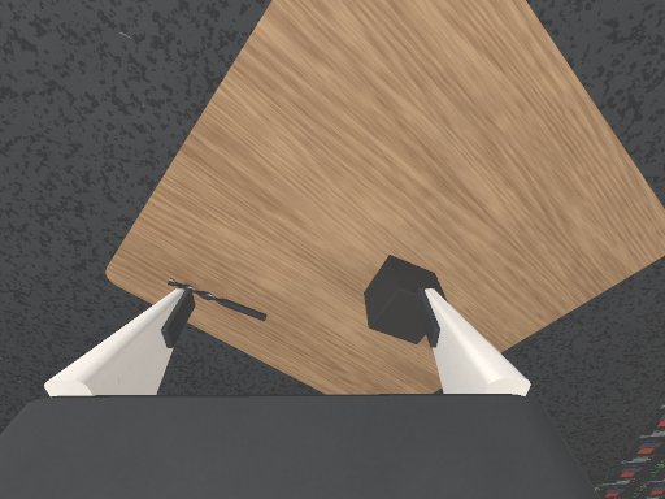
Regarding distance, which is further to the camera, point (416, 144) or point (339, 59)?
point (416, 144)

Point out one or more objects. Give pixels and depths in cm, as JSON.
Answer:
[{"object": "block", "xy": [398, 299], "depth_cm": 23.6}]

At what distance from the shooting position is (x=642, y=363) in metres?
0.343

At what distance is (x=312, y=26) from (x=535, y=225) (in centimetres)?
21.0

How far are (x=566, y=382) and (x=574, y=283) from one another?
145 mm

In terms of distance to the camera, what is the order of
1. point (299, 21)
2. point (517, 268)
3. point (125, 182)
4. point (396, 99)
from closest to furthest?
1. point (299, 21)
2. point (396, 99)
3. point (125, 182)
4. point (517, 268)

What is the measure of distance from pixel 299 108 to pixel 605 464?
0.611 meters

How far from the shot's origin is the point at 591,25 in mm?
186

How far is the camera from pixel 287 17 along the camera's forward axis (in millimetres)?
183

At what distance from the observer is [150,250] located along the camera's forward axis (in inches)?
10.41

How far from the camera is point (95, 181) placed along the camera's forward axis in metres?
0.234

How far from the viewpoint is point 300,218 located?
9.85 inches

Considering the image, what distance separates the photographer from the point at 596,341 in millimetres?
325

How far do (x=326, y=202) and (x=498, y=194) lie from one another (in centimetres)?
12.5

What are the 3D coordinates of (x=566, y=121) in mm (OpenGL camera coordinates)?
(151, 83, -213)

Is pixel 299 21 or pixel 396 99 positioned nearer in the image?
pixel 299 21

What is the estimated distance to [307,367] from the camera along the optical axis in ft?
1.124

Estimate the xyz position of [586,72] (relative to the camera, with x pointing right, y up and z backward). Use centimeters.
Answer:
(15.3, 10.7, -19.9)
